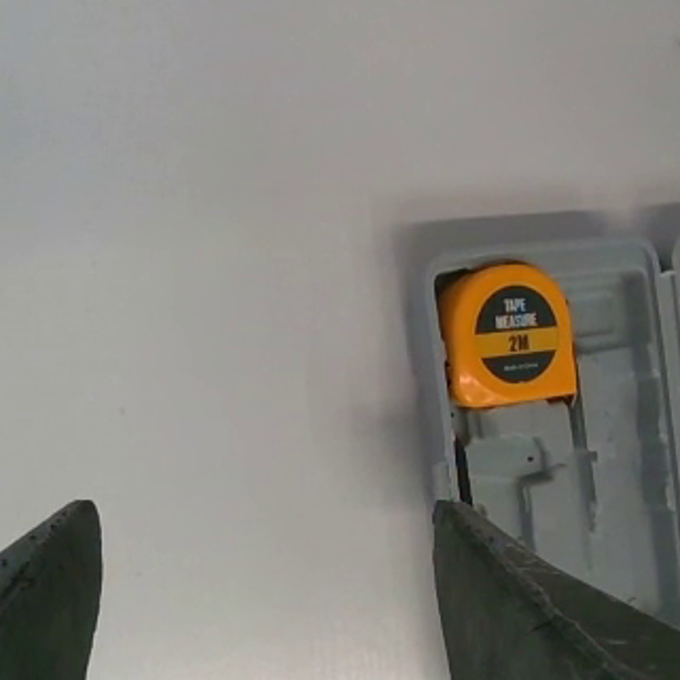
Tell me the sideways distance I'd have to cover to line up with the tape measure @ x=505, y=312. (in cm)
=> 9.7 centimeters to the right
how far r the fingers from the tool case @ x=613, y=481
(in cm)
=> roughly 27.4 centimeters
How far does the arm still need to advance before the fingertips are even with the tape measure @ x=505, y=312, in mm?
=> roughly 169 millimeters
